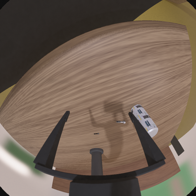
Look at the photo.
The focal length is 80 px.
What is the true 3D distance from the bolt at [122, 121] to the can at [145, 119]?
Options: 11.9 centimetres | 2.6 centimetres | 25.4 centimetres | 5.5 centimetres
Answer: 11.9 centimetres
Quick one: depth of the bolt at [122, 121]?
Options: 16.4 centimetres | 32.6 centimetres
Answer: 32.6 centimetres
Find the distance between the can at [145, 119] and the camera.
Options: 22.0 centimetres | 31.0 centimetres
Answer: 22.0 centimetres
